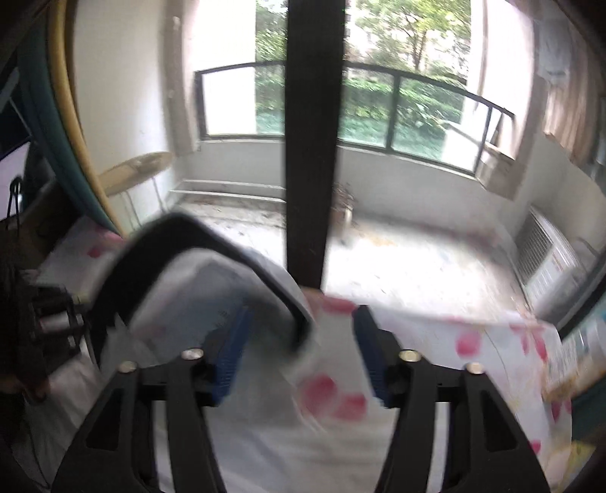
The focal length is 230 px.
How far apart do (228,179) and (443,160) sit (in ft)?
5.657

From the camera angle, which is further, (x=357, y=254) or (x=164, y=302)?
(x=357, y=254)

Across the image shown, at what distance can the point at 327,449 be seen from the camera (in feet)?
0.466

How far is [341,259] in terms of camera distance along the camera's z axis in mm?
1388

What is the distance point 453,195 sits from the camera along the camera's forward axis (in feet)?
4.729

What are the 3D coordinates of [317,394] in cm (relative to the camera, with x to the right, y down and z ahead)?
(1.5, 13.2, 18.6)

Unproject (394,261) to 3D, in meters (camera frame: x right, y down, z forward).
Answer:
(0.588, 0.060, 1.385)

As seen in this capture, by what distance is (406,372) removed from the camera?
69 mm

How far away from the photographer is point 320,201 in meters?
0.291

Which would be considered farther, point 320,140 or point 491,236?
point 491,236

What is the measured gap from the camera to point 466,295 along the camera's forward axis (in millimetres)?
1177

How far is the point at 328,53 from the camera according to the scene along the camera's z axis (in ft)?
0.567

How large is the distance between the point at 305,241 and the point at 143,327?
0.245m

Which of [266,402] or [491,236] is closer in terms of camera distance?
[266,402]

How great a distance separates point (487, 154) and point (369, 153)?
36.80 inches

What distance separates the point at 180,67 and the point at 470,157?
2.288m

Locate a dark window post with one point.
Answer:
(309, 152)

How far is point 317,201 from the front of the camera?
29.2 cm
